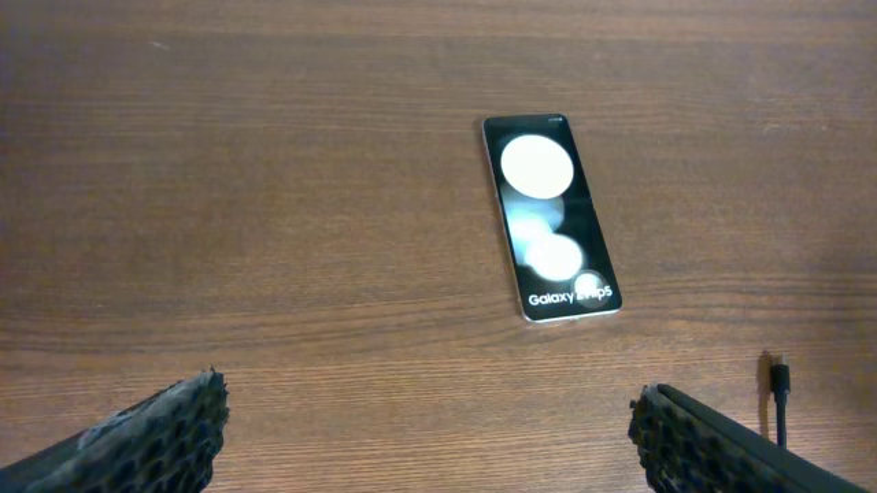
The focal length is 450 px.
> Which side of the fingers is the phone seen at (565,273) on, and how far over? A rough figure will do. Tell me briefly.
About 9 centimetres to the right.
> How far must the jaws travel forward to reach the level of the phone? A rough figure will do. Tell me briefly.
Looks like 20 centimetres.
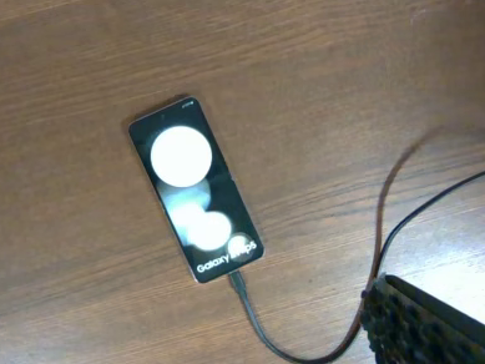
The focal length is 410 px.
> Which side of the fingers is the phone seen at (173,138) on, and how far over? A rough figure will do. Tell me briefly.
About 1 centimetre to the left.
> How far must the jaws travel forward to reach the level of the phone? A rough figure will do. Tell me briefly.
Looks like 27 centimetres.
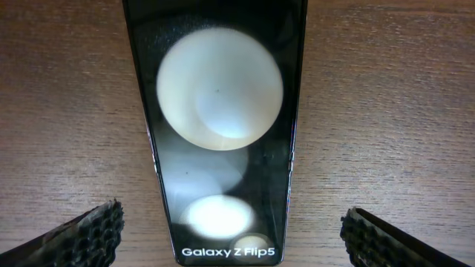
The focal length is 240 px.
> How far must the jaws travel forward to reach the level of the phone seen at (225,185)? A rough figure will do. Tell me briefly.
Looks like 3 centimetres.
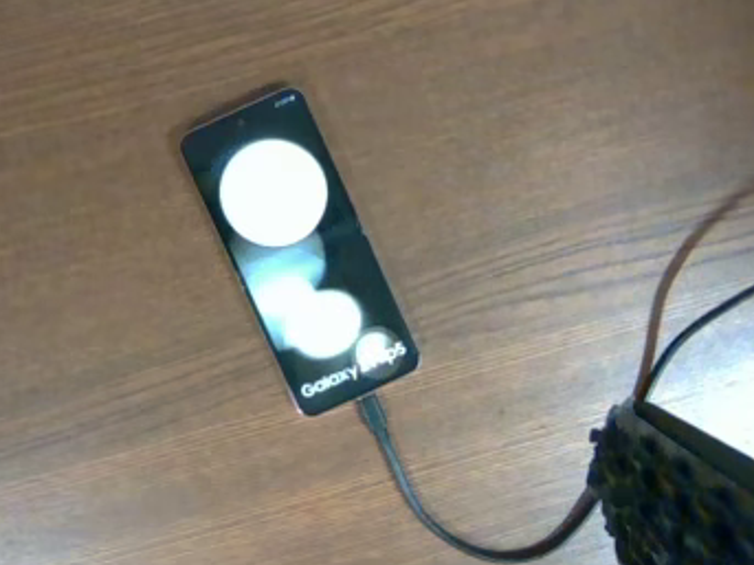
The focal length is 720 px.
> How far must the jaws travel forward to reach the level of the phone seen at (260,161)? A rough figure will do. Tell me briefly.
Looks like 27 centimetres.
